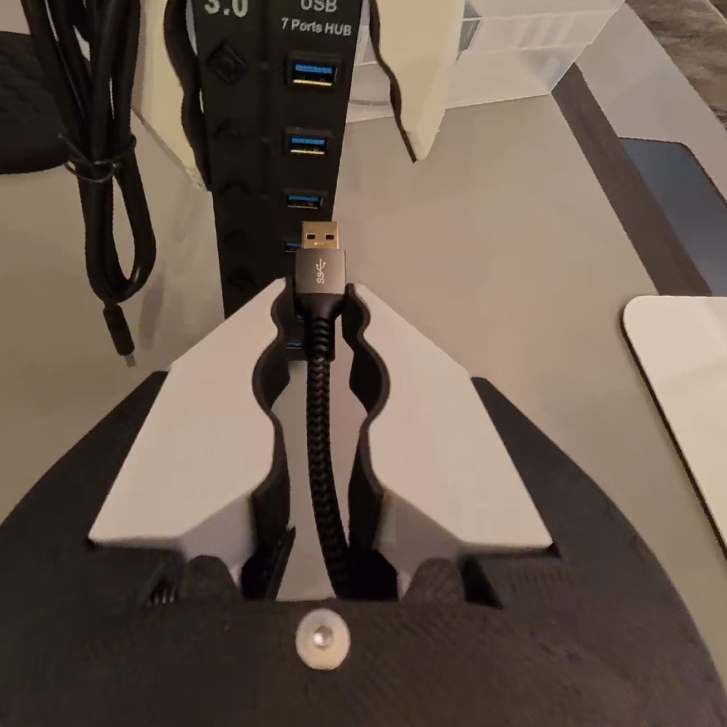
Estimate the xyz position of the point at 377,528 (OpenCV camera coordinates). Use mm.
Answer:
(1, 26, 76)

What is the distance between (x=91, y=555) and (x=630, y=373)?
320mm

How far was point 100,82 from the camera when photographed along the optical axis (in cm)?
10.5

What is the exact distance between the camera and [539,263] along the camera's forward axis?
0.33 meters

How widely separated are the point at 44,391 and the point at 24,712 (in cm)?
20.9

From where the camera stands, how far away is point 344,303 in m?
0.13

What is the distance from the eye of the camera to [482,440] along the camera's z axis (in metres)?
0.08

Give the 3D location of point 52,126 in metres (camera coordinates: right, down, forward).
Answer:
(-0.199, -0.152, 0.254)

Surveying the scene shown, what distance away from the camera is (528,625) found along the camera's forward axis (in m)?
0.06

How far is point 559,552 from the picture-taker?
6.8 centimetres

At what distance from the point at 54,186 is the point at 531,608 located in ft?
1.07

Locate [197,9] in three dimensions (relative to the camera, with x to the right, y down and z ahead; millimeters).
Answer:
(-45, -95, 108)

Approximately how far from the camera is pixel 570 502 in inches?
2.94

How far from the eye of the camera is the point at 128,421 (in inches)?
3.13

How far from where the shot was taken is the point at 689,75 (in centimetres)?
225.0
